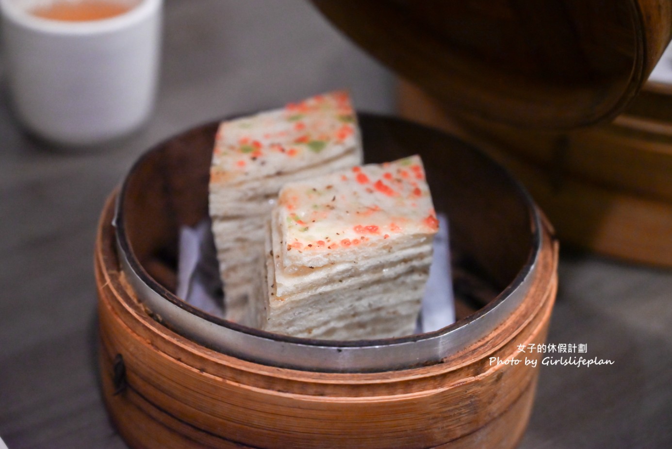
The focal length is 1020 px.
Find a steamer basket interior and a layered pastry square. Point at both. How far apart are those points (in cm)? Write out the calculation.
Steamer basket interior: pixel (450, 181), depth ~ 33.0 cm
Layered pastry square: pixel (265, 174), depth ~ 29.5 cm
Difference across the image ~ 5.7 cm
Depth difference = 33.0 - 29.5 = 3.5 cm
Straight-line distance = sqrt(difference across the image**2 + depth difference**2) = sqrt(5.7**2 + 3.5**2) = 6.7 cm
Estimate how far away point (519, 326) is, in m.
0.269
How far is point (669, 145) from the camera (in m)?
0.329
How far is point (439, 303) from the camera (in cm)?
31.2
